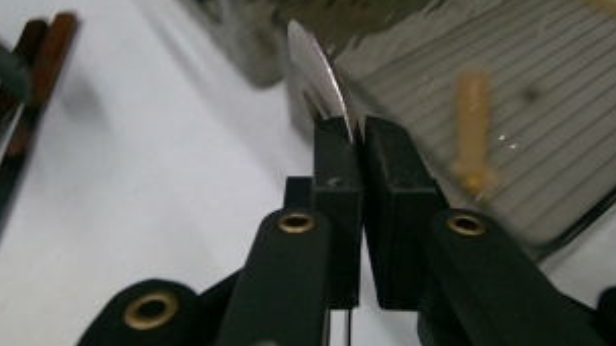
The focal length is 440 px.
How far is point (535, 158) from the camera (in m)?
0.236
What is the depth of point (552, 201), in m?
0.218
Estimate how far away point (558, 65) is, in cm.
28.2
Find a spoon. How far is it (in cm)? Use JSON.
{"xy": [319, 77], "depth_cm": 11.6}
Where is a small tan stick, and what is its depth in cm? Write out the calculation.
Location: (473, 128)
Edges: (456, 133), (489, 133)
Size in the image = 489 - 456 = 33 px
Actual size ≈ 1.7 cm
Depth = focal length * actual size / size in the image = 440 * 1.7 / 33 = 22.7 cm
